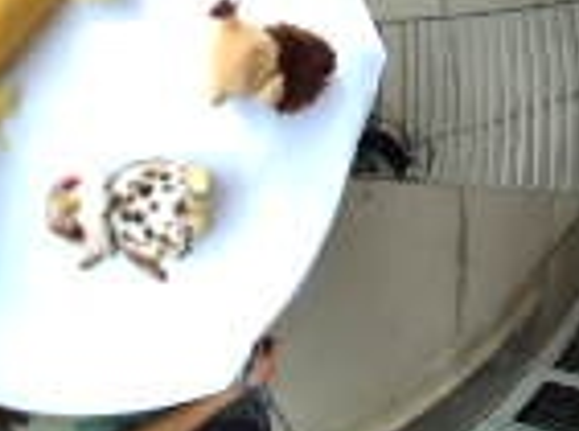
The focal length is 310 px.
Which one is closer up, pixel (363, 26) or pixel (112, 227)? Answer: pixel (112, 227)
From where the camera is, is pixel (145, 158) the more distant one compared to pixel (359, 43)? Yes or no? Answer: No
camera to pixel (322, 190) distance pls
Report lengths in inches. Just the number. Answer: 14.8
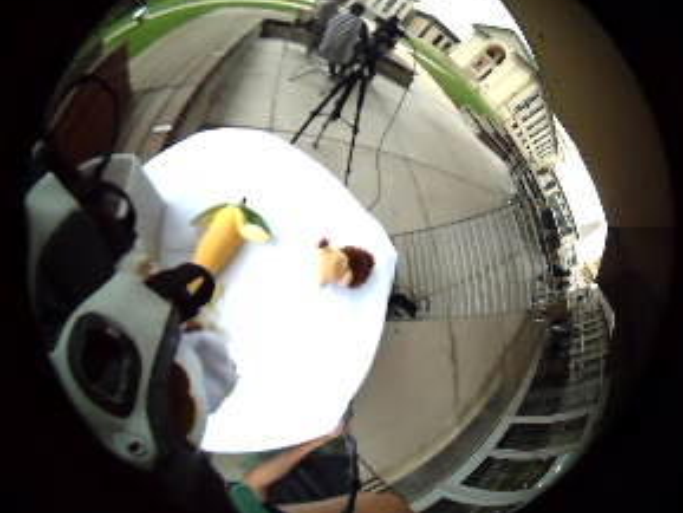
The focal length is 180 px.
Which one is closer up, pixel (275, 112) or pixel (322, 320)? Answer: pixel (322, 320)
From where the camera is, is pixel (315, 180) the more distant one compared to pixel (348, 388)? Yes or no? Answer: Yes
camera to pixel (324, 391) distance pls
Report lengths in inches. Just the number. Answer: 12.9
